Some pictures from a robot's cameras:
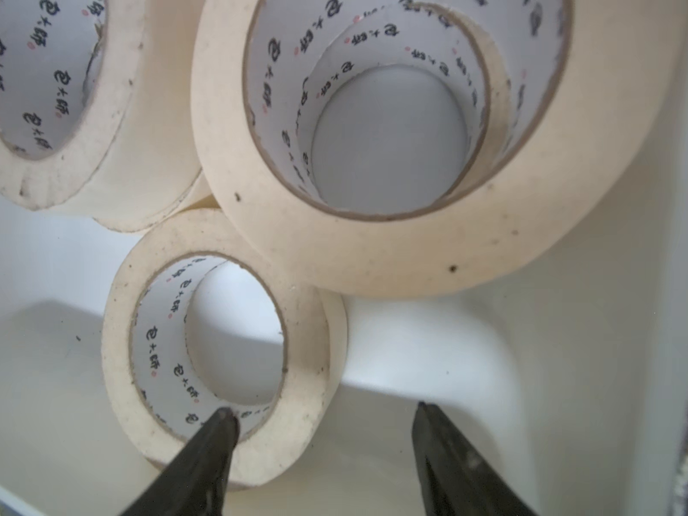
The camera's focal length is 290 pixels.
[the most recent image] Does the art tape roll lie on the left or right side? Right
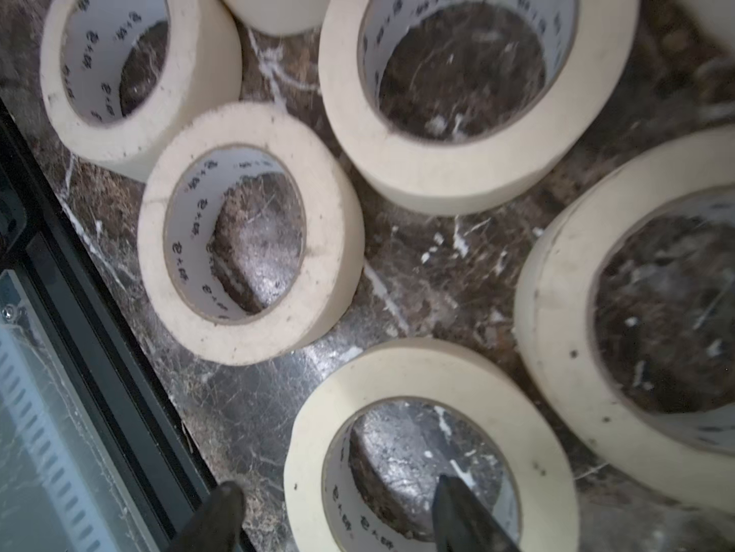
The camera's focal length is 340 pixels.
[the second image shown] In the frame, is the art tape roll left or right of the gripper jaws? Left
